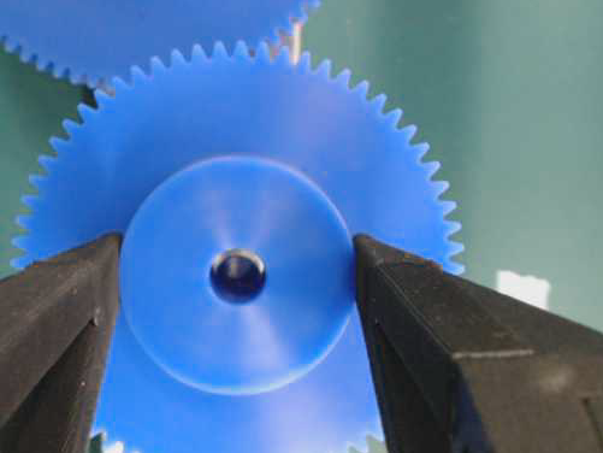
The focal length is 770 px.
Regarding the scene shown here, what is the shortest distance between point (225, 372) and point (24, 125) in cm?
12.3

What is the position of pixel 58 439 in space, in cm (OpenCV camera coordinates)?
(-3.7, 3.2, 11.5)

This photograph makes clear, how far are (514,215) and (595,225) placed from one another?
2.5cm

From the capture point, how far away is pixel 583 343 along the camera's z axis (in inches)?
3.71

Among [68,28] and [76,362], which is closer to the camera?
[76,362]

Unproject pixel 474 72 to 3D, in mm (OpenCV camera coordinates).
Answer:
(52, -46, 233)

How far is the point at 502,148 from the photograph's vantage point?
0.768 ft

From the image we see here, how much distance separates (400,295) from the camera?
0.115 metres

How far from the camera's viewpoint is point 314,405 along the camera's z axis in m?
0.159

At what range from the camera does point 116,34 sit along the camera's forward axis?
17.5 cm

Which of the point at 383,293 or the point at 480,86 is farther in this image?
the point at 480,86

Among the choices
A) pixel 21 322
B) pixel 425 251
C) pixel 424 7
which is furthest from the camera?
pixel 424 7

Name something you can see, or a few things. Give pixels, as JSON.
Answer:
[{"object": "small gear", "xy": [247, 315]}]

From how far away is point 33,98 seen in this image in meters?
0.232

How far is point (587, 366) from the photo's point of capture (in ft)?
0.284

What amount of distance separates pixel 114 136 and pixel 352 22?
104 millimetres

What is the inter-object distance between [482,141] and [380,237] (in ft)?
0.286

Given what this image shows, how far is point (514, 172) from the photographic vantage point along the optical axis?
0.235 meters
